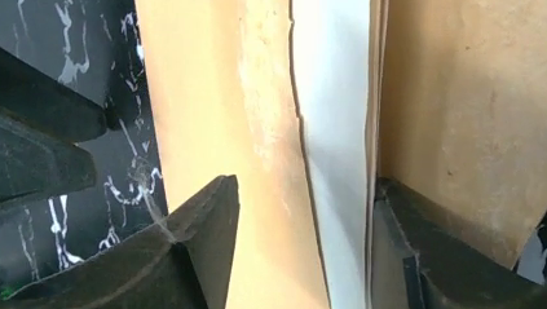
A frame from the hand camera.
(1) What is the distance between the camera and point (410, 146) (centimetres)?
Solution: About 14.1 centimetres
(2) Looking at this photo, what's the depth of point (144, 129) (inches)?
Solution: About 9.4 inches
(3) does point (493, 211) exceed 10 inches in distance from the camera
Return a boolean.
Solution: False
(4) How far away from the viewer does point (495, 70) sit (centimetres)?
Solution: About 11.9 centimetres
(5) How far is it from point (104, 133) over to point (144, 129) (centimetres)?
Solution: About 3.0 centimetres
